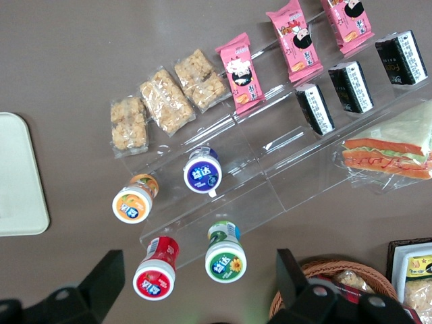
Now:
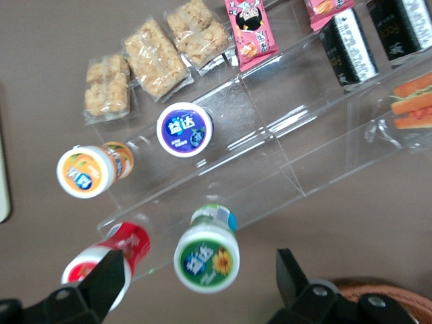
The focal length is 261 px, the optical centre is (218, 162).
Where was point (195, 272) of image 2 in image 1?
[219, 271]
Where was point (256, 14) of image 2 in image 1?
[248, 72]
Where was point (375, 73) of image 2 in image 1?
[332, 129]
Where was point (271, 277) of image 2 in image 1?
[261, 259]
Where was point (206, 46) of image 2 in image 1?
[210, 96]
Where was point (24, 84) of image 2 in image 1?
[54, 120]
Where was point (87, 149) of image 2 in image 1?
[133, 191]
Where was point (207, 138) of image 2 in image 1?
[219, 180]
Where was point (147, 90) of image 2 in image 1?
[162, 128]
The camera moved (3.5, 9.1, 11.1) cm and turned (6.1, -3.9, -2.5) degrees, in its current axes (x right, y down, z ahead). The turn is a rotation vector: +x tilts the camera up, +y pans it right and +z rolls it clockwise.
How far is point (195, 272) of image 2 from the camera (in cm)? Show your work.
In image 1: (219, 271)
Lens distortion: small
Corrected for the turn = (219, 271) rotated by (-6.1, 3.9, 2.5) degrees = (232, 306)
Shift in x = 232 - 195 = 37 px
Pixels from centre = 232 - 218 = 14 px
Depth = (focal length * move right - pixels from centre * move ahead) / shift = (261 * 3.5 - 14 * 11.1) / 37 = (913.5 - 155.4) / 37 = 758.1 / 37 = 20.5 cm
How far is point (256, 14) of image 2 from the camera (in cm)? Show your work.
In image 1: (248, 72)
Lens distortion: small
Corrected for the turn = (248, 72) rotated by (-6.1, 3.9, 2.5) degrees = (268, 103)
Shift in y = 103 - 14 = 89 px
Pixels from centre = 103 - 162 = -59 px
Depth = (focal length * move down - pixels from centre * move ahead) / shift = (261 * 9.1 - (-59) * 11.1) / 89 = (2375.1 - (-654.9)) / 89 = 3030 / 89 = 34.0 cm
